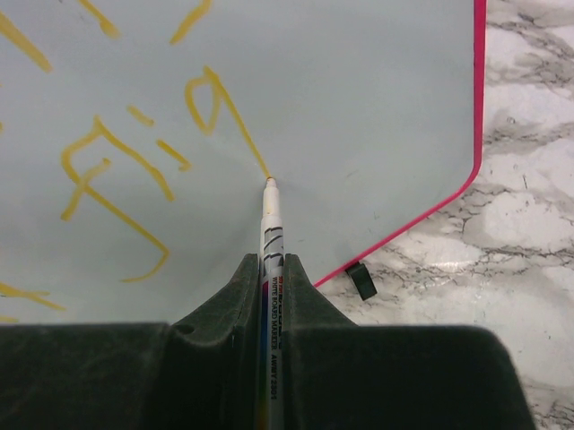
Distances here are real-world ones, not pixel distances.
Now find how far the point at (375, 257) is from the point at (386, 132). No need to be exact.
Answer: It's about 13 cm.
how far away is the point at (209, 182) from the point at (32, 239)
No need to be exact.
Answer: The distance is about 8 cm.
How far does the point at (32, 239) lie from the point of view of this shot? No need to be exact.
Answer: I'd estimate 15 cm.
Do you think the point at (197, 138) or the point at (375, 257) is closer to the camera?
Answer: The point at (197, 138), it seems.
Of the point at (386, 132) and the point at (456, 208), which one is farther from the camera?
Answer: the point at (456, 208)
